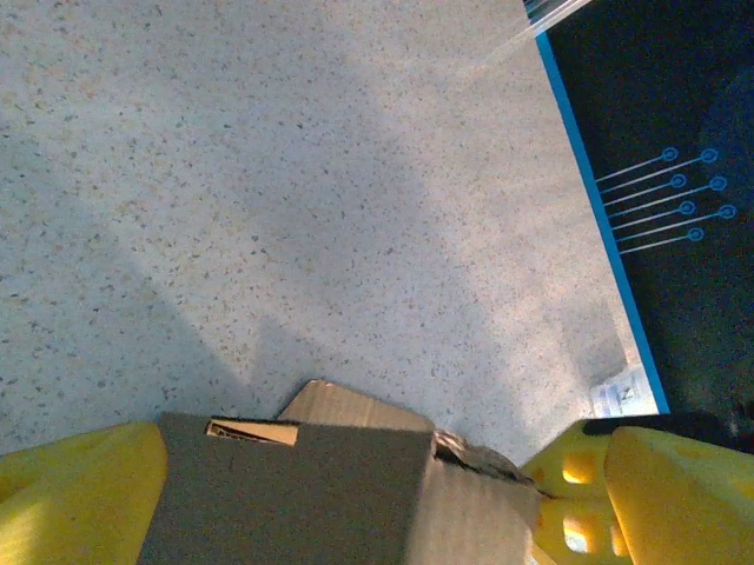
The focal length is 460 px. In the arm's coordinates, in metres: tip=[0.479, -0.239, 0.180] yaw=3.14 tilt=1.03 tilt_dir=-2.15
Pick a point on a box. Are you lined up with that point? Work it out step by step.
Box: at (412, 494)
Spot straight below the gripper: (209, 444)
Offset right in the picture ≈ 0.015 m
Offset up in the picture ≈ -0.010 m
Picture right, in the arm's axes = (cos(yaw), sin(yaw)) = (cos(3.14), sin(3.14)) = (-1.000, 0.002)
Picture up, in the arm's axes = (-sin(yaw), cos(yaw)) = (-0.002, -1.000)
Move = offset right · picture right + offset up · picture up = 0.015 · (-1.000, 0.002) + (-0.010) · (-0.002, -1.000) = (-0.015, 0.010) m
Target = tip + move = (0.479, -0.239) + (-0.015, 0.010) = (0.464, -0.229) m
Length of the move = √((-0.015)² + 0.010²) = 0.018 m
Lined up (within 0.02 m)? 0.018 < 0.02, so yes
